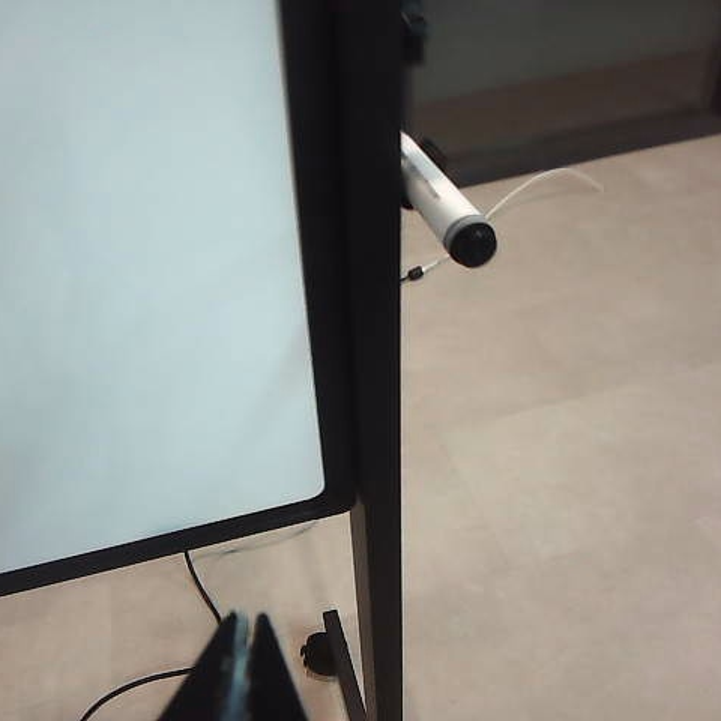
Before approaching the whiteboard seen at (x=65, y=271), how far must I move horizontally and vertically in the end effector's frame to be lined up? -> 3.3 inches left; 0.9 inches down
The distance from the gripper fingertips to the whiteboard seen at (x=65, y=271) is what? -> Approximately 7.4 inches
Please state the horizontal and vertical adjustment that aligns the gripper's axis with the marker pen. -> 1.9 inches right; 0.2 inches up
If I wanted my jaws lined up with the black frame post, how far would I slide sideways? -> 1.0 inches right
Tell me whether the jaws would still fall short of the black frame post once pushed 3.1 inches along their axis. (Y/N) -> Y
